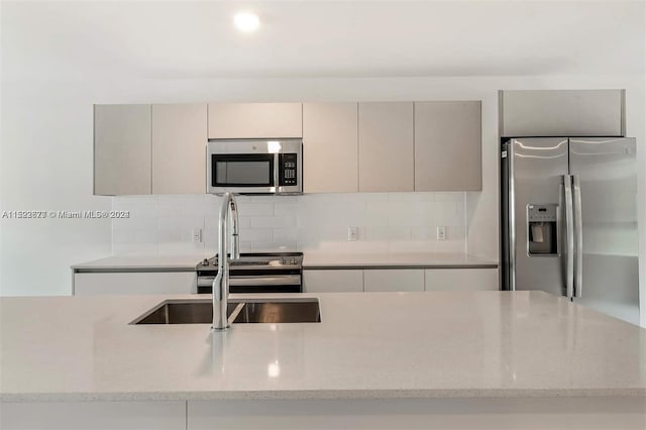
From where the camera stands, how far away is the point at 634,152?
2.93m

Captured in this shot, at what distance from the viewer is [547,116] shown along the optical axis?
3.17 metres

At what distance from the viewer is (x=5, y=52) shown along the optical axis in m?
3.10

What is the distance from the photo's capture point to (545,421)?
992 millimetres

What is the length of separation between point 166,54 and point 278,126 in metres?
0.96

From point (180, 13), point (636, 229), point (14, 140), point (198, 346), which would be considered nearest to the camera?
point (198, 346)

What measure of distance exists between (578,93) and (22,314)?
371 centimetres

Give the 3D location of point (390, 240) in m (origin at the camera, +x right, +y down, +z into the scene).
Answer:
(0.59, 0.23, 3.65)

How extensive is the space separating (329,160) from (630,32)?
7.26 feet

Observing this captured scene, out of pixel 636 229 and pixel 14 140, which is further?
pixel 14 140

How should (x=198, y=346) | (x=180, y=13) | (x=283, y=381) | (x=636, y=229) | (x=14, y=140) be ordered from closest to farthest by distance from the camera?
1. (x=283, y=381)
2. (x=198, y=346)
3. (x=180, y=13)
4. (x=636, y=229)
5. (x=14, y=140)

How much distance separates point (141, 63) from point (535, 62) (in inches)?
122

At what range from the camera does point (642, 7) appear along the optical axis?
2.41 m

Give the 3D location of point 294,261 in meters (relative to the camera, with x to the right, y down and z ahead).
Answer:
(-0.22, 0.36, 3.16)

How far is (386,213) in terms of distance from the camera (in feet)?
12.0

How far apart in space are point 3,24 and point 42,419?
2.69 m

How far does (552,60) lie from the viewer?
128 inches

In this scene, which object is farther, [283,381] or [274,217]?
[274,217]

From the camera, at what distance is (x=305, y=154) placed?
3.26 m

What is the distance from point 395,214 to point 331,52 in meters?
1.44

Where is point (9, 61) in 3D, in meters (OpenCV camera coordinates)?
(-2.45, -1.20, 3.25)

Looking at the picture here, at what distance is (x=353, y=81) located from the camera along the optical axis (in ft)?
11.9

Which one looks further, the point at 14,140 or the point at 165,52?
the point at 14,140
